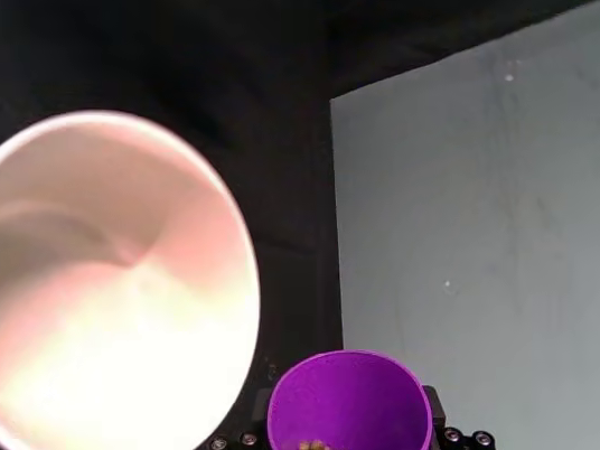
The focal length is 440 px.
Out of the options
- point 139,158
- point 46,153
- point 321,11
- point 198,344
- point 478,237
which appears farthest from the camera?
point 478,237

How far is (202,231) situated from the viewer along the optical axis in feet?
0.75

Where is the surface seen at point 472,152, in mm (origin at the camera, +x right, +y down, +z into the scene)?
(285, -119, 720)

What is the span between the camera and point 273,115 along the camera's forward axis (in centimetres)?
41.5

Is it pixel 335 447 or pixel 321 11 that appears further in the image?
pixel 321 11

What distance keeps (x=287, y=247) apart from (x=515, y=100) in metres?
0.52

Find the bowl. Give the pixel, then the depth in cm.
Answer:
[99,299], 21.9 cm

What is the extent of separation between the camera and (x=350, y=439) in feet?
0.54

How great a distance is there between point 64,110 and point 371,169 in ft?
2.08

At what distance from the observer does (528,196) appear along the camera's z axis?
2.162 feet

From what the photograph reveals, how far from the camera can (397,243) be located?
0.76 m

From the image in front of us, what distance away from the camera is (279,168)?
40.5cm

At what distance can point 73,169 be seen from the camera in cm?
18.0

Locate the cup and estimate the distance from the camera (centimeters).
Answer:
(349, 422), 16.3 centimeters

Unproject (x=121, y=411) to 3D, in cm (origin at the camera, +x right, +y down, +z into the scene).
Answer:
(-7.6, 8.0, 18.6)

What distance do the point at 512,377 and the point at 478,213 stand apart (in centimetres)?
25.4

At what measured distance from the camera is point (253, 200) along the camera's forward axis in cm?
36.5

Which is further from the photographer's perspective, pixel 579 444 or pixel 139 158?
pixel 579 444

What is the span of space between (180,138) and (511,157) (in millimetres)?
562
